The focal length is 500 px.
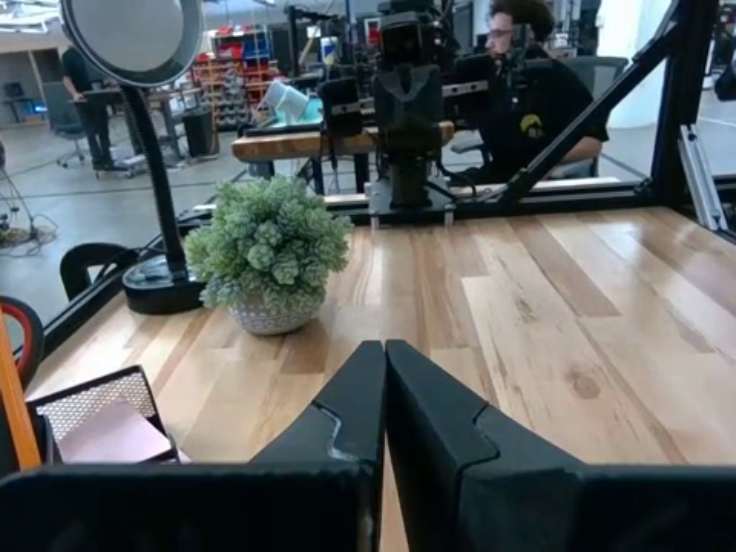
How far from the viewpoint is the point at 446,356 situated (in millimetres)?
416

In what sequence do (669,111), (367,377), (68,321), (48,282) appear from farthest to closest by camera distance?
1. (48,282)
2. (669,111)
3. (68,321)
4. (367,377)

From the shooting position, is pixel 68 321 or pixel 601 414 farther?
pixel 68 321

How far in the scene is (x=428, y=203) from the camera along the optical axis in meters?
0.74

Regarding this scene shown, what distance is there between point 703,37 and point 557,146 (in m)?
0.20

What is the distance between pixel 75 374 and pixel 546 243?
53.6 cm

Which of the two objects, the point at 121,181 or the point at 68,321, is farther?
the point at 121,181

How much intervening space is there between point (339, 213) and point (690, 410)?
1.781 feet

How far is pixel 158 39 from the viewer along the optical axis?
45.4 centimetres

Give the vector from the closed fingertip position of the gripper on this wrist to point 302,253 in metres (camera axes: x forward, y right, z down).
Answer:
(0.304, -0.060, -0.039)

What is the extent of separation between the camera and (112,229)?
12.151 feet

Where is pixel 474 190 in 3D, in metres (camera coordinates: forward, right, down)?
(0.741, 0.156, -0.125)

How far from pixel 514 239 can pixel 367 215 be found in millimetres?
222

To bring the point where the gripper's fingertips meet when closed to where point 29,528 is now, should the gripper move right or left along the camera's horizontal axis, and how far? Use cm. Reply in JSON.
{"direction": "left", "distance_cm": 2.9}

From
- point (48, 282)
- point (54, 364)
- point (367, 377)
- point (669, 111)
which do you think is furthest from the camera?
point (48, 282)

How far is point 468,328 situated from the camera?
0.46m

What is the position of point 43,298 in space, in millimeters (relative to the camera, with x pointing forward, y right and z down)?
(2643, -1789, 122)

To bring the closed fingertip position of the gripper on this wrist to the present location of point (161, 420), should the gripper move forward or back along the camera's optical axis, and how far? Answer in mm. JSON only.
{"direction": "forward", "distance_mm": 255}

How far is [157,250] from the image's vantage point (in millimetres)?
668

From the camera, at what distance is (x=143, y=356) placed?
0.45 meters

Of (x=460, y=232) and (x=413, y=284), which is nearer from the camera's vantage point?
(x=413, y=284)

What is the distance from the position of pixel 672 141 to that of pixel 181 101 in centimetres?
521.8

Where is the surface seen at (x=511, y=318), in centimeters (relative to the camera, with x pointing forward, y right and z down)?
(46.3, 13.1, 3.9)

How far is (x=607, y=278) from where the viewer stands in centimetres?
52.2

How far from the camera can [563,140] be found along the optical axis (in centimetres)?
70.3

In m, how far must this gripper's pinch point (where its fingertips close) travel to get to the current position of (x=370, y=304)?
0.40

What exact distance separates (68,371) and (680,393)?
0.50 m
